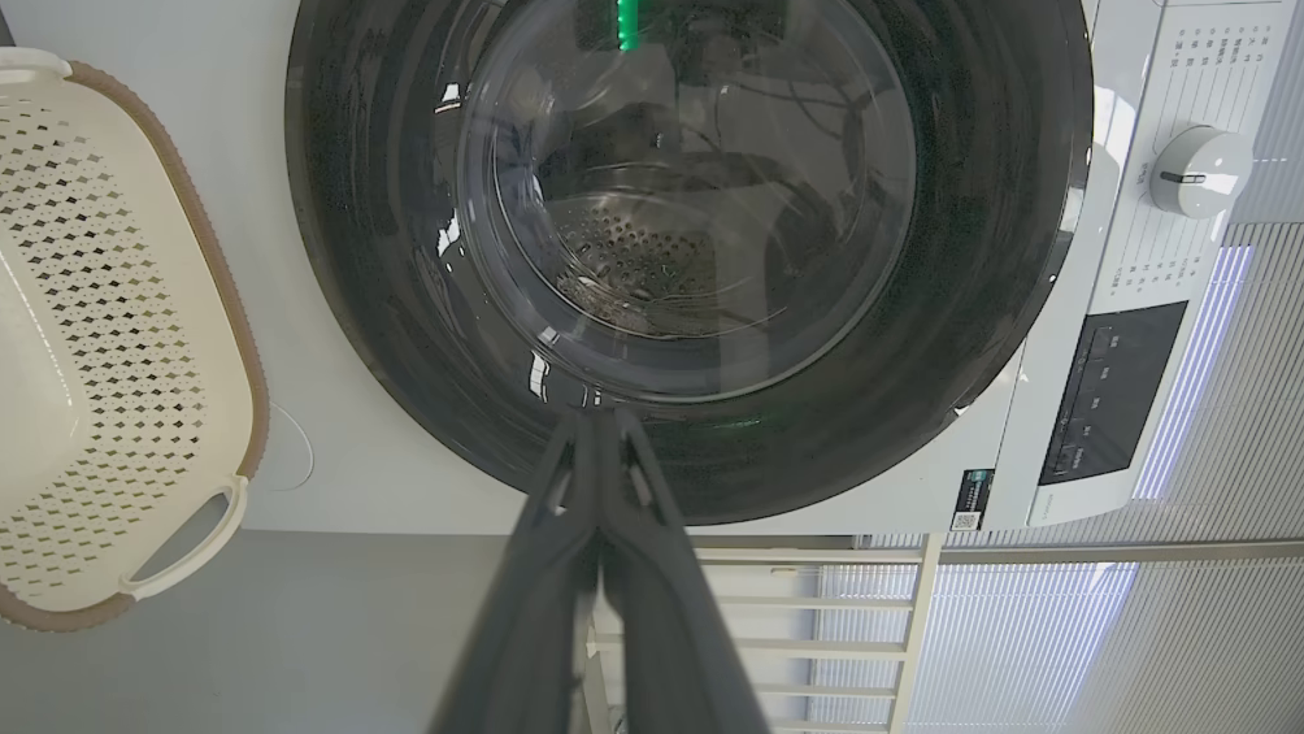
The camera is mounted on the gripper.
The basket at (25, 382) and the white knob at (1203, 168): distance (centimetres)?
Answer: 76.8
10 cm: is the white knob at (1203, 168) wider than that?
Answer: nope
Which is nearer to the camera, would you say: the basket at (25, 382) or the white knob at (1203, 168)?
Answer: white knob
